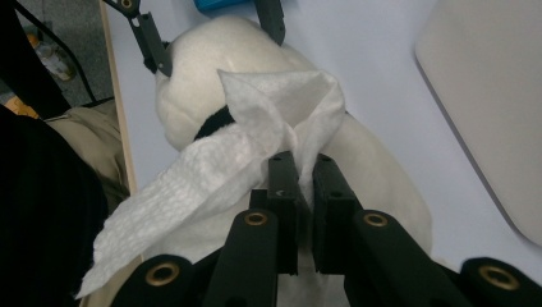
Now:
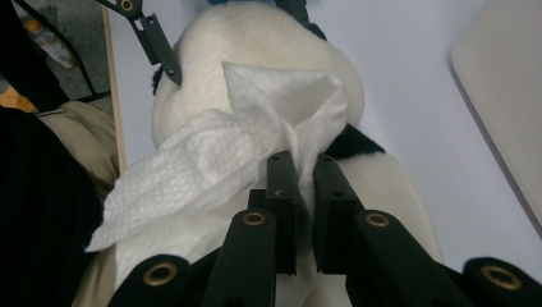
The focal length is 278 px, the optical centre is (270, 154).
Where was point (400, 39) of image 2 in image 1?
[371, 37]
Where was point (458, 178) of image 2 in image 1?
[424, 155]
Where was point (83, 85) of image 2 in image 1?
[80, 95]
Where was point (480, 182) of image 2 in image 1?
[443, 158]
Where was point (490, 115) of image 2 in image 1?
[449, 100]
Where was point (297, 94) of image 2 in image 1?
moved
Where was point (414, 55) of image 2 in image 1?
[384, 51]
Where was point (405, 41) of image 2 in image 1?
[376, 39]
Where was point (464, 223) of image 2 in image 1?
[430, 193]
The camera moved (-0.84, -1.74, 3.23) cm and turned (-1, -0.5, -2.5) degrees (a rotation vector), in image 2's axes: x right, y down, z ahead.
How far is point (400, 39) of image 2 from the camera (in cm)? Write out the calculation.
In image 1: (371, 37)
Lens distortion: small
Corrected for the turn = (371, 37) rotated by (1, 0.5, 2.5) degrees = (380, 35)
Shift in x = 380 - 400 = -20 px
Pixels from centre = 380 - 270 = 110 px
Depth = (focal length * move right - pixels from centre * move ahead) / shift = (278 * (-0.84) - 110 * 3.23) / (-20) = (-233.52 - 355.3) / (-20) = -588.82 / (-20) = 29.4 cm
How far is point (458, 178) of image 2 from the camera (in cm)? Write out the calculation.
In image 1: (424, 155)
Lens distortion: small
Corrected for the turn = (424, 155) rotated by (1, 0.5, 2.5) degrees = (427, 157)
Shift in x = 427 - 458 = -31 px
Pixels from centre = 427 - 270 = 157 px
Depth = (focal length * move right - pixels from centre * move ahead) / shift = (278 * (-0.84) - 157 * 3.23) / (-31) = (-233.52 - 507.11) / (-31) = -740.63 / (-31) = 23.9 cm
